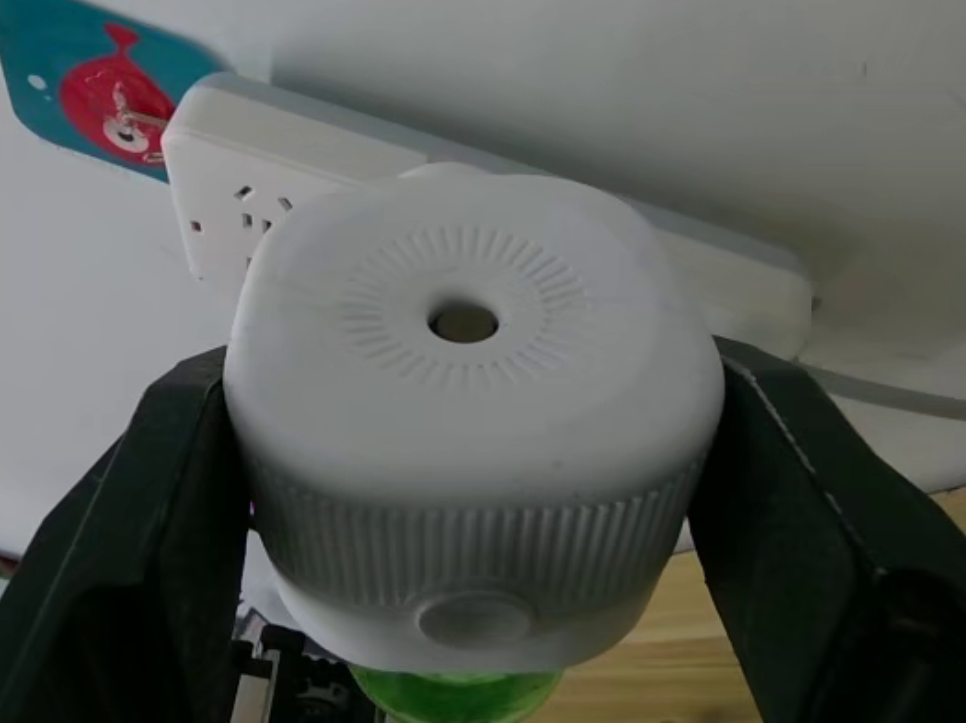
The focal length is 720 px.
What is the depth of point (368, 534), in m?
0.07
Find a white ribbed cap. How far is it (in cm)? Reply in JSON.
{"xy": [475, 374], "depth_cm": 7.8}
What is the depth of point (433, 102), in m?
0.22
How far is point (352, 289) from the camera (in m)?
0.09
